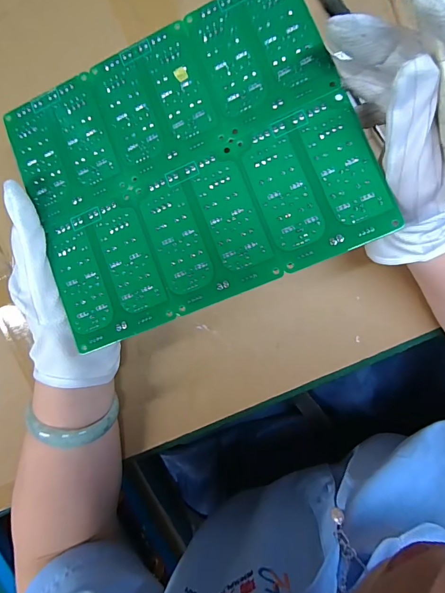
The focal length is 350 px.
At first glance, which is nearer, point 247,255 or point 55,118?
point 247,255

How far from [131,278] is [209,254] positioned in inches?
2.06

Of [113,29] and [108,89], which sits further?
[113,29]

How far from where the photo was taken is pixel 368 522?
240 mm

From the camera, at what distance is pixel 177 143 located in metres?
0.219

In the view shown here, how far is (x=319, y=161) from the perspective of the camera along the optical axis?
0.202 m

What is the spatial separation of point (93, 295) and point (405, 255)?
0.214 metres

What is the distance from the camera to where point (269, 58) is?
0.677 ft

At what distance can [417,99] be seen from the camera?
163 mm

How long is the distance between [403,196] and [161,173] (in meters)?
0.143

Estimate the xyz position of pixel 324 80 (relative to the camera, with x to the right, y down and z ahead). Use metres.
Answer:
(0.060, -0.126, 0.200)

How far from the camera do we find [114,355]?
284mm

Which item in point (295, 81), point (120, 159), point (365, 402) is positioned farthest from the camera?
point (365, 402)

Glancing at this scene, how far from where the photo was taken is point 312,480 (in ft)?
1.114

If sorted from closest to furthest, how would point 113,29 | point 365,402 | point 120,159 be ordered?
point 120,159 < point 113,29 < point 365,402

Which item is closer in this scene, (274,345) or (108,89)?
(108,89)

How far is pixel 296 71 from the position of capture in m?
0.203

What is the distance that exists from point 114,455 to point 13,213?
0.708 feet

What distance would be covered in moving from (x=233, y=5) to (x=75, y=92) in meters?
0.117

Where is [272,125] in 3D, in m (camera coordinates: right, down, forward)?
(0.030, -0.103, 0.207)

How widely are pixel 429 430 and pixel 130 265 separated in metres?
0.275

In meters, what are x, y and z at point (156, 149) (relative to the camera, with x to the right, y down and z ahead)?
(-0.042, -0.095, 0.222)

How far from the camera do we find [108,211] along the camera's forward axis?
22.8 cm
